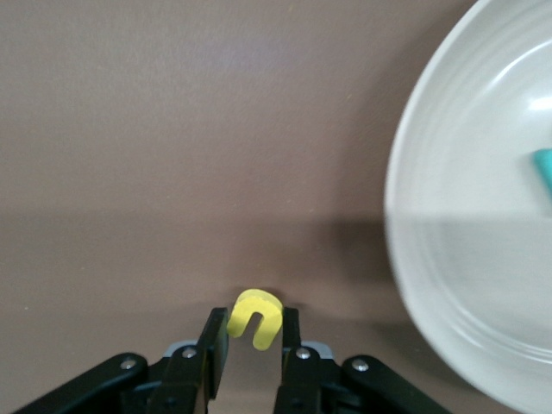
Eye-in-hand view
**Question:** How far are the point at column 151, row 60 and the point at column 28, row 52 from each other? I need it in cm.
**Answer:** It's about 5.9 cm.

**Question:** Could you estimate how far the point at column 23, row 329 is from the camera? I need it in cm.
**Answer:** Close to 17.8 cm.

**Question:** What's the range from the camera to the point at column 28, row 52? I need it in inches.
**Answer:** It's roughly 6.1 in from the lens.

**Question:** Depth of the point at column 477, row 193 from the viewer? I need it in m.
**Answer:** The camera is 0.147 m from the point at column 477, row 193.

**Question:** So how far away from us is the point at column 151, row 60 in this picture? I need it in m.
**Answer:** Maybe 0.152 m.

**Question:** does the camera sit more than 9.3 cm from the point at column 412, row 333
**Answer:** Yes.

